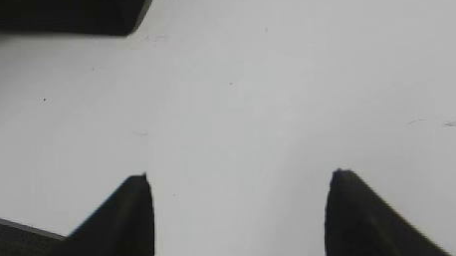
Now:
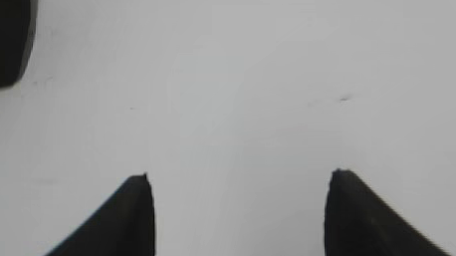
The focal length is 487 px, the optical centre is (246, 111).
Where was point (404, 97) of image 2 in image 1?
out of view
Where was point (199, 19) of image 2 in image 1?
[315, 9]
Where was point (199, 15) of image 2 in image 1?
[316, 5]
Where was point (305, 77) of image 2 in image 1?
[412, 92]
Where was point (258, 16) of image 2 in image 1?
[376, 18]
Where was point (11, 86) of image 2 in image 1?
[125, 36]
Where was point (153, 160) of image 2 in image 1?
[241, 140]
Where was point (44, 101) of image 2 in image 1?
[152, 57]
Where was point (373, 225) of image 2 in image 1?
on the gripper
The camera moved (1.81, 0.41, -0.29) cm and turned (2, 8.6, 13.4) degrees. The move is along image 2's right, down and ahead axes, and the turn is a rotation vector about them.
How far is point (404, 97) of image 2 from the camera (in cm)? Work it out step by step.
Same point in image 1: out of view, so can't triangulate
Depth ~ 39.1 cm
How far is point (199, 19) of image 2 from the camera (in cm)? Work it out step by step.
Same point in image 1: (315, 9)
Lens distortion: small
With the camera's turn undone = (315, 9) rotated by (-2, -8.6, -13.4) degrees = (219, 23)
Disparity in x = 219 - 199 = 20 px
Pixels from centre = 219 - 246 = -27 px
Depth = (focal length * move right - pixels from centre * move ahead) / disparity = (487 * 1.81 - (-27) * (-0.29)) / 20 = (881.47 - 7.83) / 20 = 873.64 / 20 = 43.7 cm
